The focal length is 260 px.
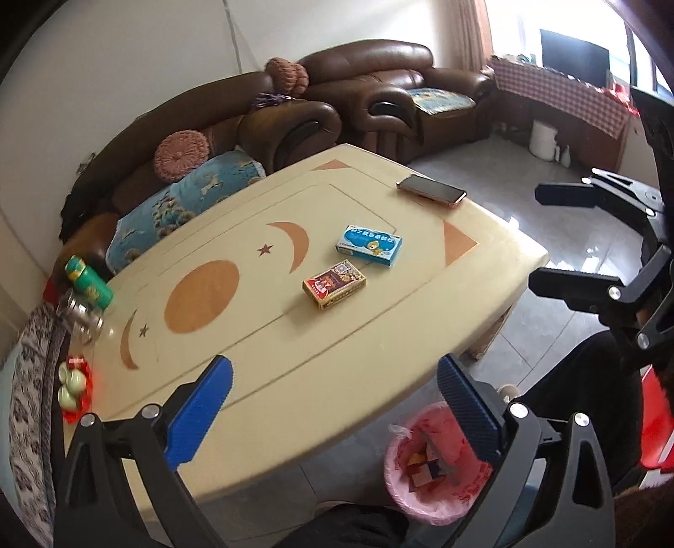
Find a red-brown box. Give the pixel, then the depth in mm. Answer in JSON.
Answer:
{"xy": [334, 283], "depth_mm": 425}

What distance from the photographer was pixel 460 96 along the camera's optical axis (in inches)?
53.80

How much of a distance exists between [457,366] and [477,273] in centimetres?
37.4

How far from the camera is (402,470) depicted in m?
0.49

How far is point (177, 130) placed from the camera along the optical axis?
3.933 feet

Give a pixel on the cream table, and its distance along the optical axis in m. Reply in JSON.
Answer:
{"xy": [261, 321], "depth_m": 0.438}

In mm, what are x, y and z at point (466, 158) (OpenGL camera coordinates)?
(959, 912, -1532)

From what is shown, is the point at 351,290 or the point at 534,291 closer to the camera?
the point at 534,291

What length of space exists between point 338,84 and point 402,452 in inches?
73.26

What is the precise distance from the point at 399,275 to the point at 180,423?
0.41m

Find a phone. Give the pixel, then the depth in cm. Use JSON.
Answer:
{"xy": [432, 189], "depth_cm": 55.6}

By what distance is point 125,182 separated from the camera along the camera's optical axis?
119.5cm

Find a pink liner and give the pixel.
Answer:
(415, 503)

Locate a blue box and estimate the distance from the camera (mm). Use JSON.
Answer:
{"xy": [369, 245], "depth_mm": 468}

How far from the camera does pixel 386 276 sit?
0.44 meters

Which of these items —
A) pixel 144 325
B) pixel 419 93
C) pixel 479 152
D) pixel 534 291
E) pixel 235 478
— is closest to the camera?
pixel 534 291

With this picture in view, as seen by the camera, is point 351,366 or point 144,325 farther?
point 144,325

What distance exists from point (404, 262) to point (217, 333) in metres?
0.37

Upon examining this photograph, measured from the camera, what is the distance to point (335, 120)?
1129 mm

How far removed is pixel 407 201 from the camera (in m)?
0.57

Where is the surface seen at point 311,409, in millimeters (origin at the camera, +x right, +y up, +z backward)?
(-30, -171, -325)

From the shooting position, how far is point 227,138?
1.34m
